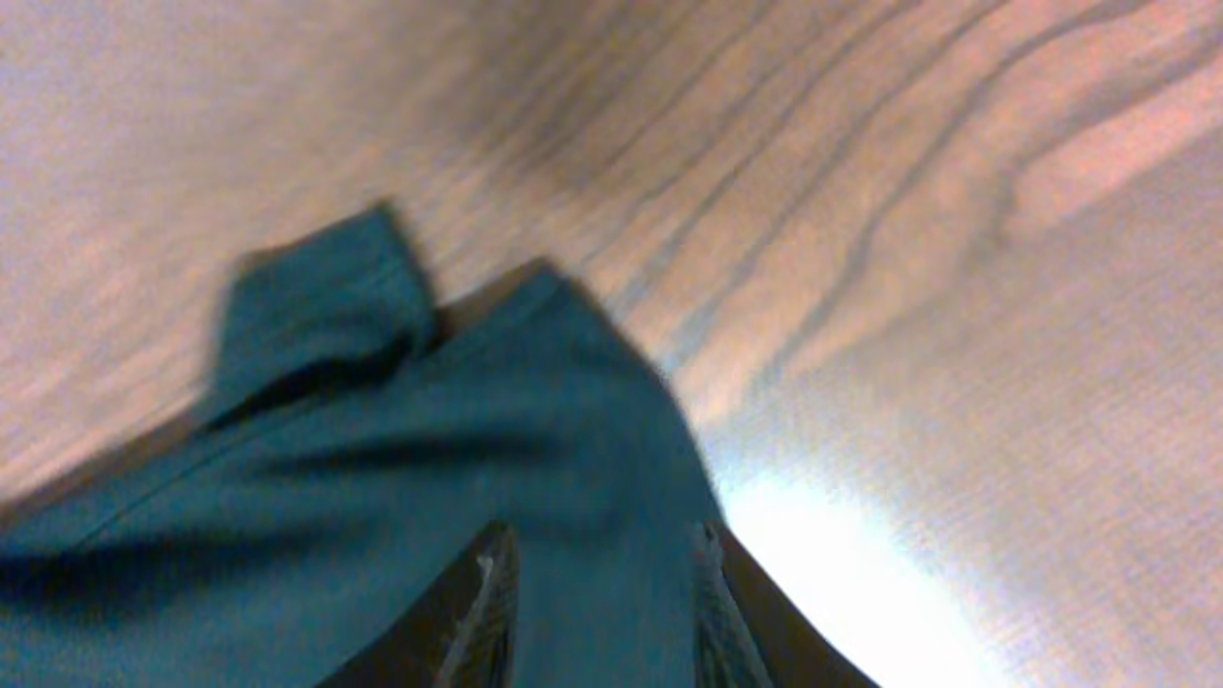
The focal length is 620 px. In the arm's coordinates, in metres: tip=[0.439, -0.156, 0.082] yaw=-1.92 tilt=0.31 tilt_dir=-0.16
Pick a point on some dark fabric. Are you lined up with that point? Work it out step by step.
Dark fabric: at (218, 572)
Going straight down, the gripper lands at: (624, 424)
Gap right in the image ≈ -0.125 m
Gap up in the image ≈ -0.050 m
Image right, in the arm's axes = (cos(yaw), sin(yaw)) = (cos(-1.92), sin(-1.92)) = (-0.342, -0.940)
Image up, in the arm's axes = (-sin(yaw), cos(yaw)) = (0.940, -0.342)
Move = gap right × image right + gap up × image up = -0.125 × (-0.342, -0.940) + (-0.050) × (0.940, -0.342) = (-0.004, 0.135) m
Target = tip + move = (0.439, -0.156) + (-0.004, 0.135) = (0.435, -0.021) m
Length of the move = √((-0.004)² + 0.135²) = 0.135 m
Lined up (within 0.02 m)? 0.135 ≥ 0.02, so no
